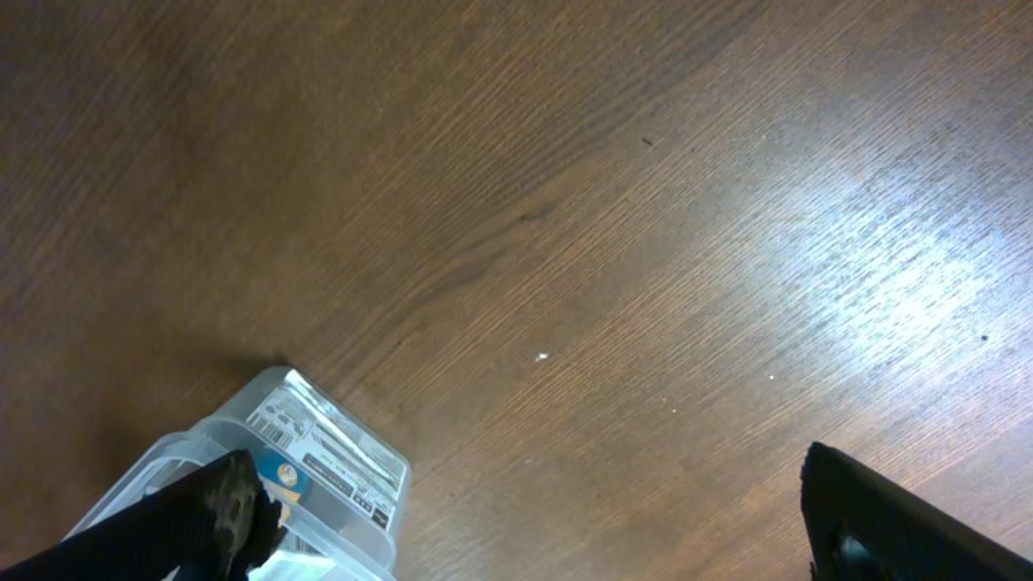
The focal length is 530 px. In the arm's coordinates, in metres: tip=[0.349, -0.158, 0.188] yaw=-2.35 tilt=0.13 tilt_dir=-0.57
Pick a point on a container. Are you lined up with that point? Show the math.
Container: at (334, 473)
Going straight down, the gripper lands at: (523, 242)
Gap right in the image ≈ -0.097 m
Gap up in the image ≈ -0.111 m
Image right, in the arm's axes = (cos(yaw), sin(yaw)) = (cos(-2.35), sin(-2.35)) = (-0.703, -0.711)
Image up, in the arm's axes = (-sin(yaw), cos(yaw)) = (0.711, -0.703)
Move = gap right · image right + gap up · image up = -0.097 · (-0.703, -0.711) + (-0.111) · (0.711, -0.703) = (-0.011, 0.147) m
Goal = tip + move = (0.349, -0.158) + (-0.011, 0.147) = (0.338, -0.011) m
Length of the move = √((-0.011)² + 0.147²) = 0.147 m
Lined up (within 0.02 m)? 0.147 ≥ 0.02, so no
